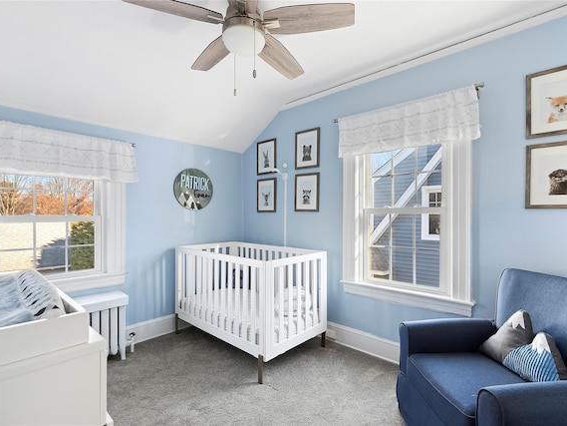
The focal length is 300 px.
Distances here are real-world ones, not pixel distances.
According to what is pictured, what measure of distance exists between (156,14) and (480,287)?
2781mm

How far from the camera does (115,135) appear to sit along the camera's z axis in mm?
2896

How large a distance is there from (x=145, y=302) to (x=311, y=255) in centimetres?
174

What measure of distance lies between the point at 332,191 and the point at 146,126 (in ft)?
6.23

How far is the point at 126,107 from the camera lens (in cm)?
273

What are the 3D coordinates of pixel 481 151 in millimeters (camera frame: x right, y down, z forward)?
(1376, -428, 2038)

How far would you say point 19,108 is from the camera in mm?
2438

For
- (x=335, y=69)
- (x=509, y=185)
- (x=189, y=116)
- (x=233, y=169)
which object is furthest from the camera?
(x=233, y=169)

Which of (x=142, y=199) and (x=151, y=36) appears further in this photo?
(x=142, y=199)

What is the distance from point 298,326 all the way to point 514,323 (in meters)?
1.48

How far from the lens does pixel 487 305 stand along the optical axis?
202 cm

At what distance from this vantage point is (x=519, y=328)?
1.53m

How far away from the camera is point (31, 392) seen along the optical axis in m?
1.07

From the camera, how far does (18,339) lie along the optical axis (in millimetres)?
1065

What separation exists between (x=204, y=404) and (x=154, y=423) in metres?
0.30

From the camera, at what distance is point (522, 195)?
1873 mm

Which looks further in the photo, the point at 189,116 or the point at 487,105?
the point at 189,116

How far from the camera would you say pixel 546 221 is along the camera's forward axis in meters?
1.79

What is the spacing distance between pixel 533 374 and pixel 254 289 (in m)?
1.67

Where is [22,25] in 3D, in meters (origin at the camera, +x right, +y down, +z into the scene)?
(-1.58, -1.14, 1.91)

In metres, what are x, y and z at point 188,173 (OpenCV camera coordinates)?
(-1.03, -0.44, 3.37)

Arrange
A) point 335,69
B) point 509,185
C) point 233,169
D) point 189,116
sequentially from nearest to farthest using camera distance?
point 509,185
point 335,69
point 189,116
point 233,169

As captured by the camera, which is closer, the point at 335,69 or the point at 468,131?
the point at 468,131
